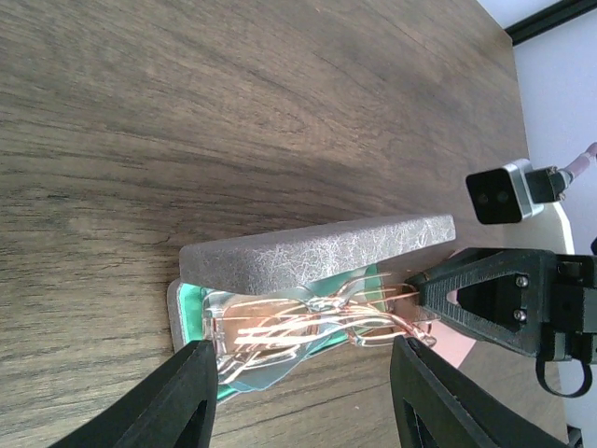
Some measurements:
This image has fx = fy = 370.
Is the surface at (59, 248) in front of the surface at (166, 72), as seen from the camera?
Yes
Checking: how far is the surface at (239, 223) from my camera right now?
0.22 meters
I'd like the distance from the camera to the surface at (52, 36).
0.17 meters
From the surface at (239, 223), how far is the surface at (166, 72)?
0.10 meters
the depth at the surface at (119, 258)?
0.18 meters
Distance from the surface at (52, 36) to the surface at (42, 197)?
0.08 meters
